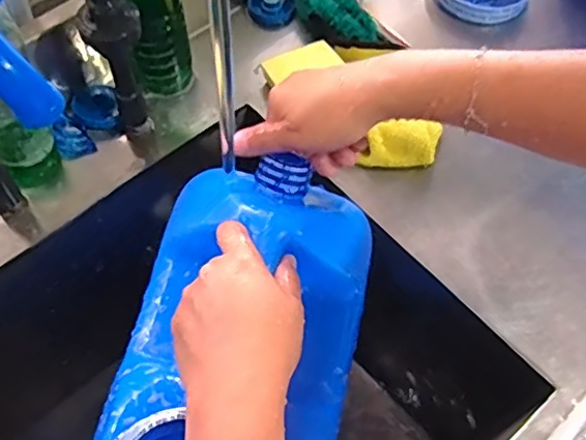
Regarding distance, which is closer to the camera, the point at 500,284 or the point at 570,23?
the point at 500,284

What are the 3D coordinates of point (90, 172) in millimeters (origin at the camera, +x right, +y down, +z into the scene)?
(-269, -61, 812)

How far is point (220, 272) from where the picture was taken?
1.196 ft

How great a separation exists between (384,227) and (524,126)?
25.3 centimetres

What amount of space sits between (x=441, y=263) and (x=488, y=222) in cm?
7.3

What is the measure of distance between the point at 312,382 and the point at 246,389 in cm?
11.7

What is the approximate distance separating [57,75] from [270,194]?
333mm

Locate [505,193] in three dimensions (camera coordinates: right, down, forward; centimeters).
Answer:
(22.2, -2.6, 64.0)

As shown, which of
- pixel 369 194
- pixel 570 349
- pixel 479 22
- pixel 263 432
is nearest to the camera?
pixel 263 432

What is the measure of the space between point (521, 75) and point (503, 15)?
1.397 feet

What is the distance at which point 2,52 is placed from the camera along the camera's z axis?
230 millimetres

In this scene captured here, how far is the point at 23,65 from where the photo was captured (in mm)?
237

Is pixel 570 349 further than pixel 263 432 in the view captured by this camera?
Yes

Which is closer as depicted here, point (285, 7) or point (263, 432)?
point (263, 432)

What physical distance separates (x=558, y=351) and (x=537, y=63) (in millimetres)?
304

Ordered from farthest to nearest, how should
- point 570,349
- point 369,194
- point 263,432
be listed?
1. point 369,194
2. point 570,349
3. point 263,432

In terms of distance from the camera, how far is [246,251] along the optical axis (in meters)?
0.379

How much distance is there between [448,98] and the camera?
14.75 inches

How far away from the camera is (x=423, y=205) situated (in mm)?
623

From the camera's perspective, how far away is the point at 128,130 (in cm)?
65.1

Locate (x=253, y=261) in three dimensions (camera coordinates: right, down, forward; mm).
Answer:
(-25, 27, 375)

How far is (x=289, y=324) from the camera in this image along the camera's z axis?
35.8 centimetres

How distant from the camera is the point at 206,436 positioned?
31.3 centimetres
